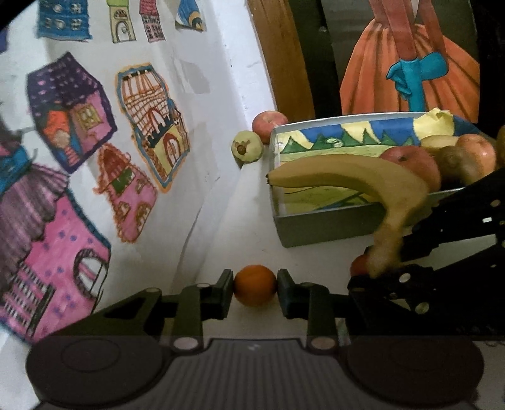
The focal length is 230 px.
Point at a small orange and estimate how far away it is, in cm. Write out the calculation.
Pixel: (255, 285)
Edges: (255, 265), (255, 307)
Apparent span = 307 - 265 = 42 px
True span: about 3.0 cm
Distance = focal length * true span / apparent span = 230 * 3.0 / 42 = 16.4 cm
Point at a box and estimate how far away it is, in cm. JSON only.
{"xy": [316, 221], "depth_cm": 18.8}
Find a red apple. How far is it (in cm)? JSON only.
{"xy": [268, 121], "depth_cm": 39.5}
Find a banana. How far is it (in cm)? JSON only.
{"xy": [363, 177], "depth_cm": 16.3}
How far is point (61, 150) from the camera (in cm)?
8.3
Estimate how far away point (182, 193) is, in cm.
20.1
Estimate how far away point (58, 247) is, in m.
0.08
